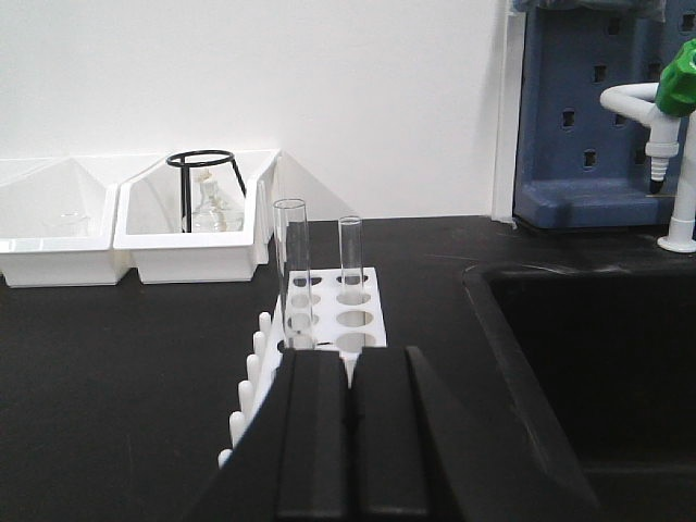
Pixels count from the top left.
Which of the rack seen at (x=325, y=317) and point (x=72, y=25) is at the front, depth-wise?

The rack seen at (x=325, y=317).

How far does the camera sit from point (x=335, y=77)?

742 mm.

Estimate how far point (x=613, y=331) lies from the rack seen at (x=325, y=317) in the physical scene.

430 mm.

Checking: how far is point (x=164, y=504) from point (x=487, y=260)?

445 mm.

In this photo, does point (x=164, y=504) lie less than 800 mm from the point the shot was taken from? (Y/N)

Y.

